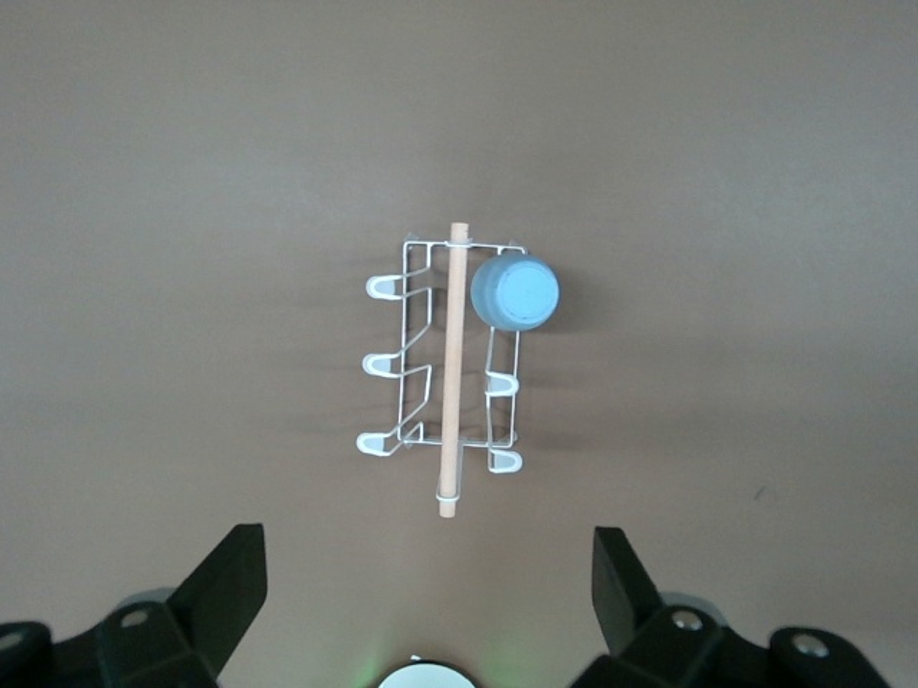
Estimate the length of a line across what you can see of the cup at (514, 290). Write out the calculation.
Actual span ≈ 6.6 cm
Opposite edges: (514, 254), (514, 331)
Span in pixels = 331 - 254 = 77 px
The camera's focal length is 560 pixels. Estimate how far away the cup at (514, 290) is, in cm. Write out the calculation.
Distance from the camera = focal length × actual span / span in pixels = 560 × 6.6 / 77 = 48.0 cm
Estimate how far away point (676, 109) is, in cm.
58.3
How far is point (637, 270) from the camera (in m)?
0.613
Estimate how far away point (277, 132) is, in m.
0.603
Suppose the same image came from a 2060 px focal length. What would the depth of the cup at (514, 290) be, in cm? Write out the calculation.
Distance from the camera = focal length × actual span / span in pixels = 2060 × 6.6 / 77 = 176.6 cm
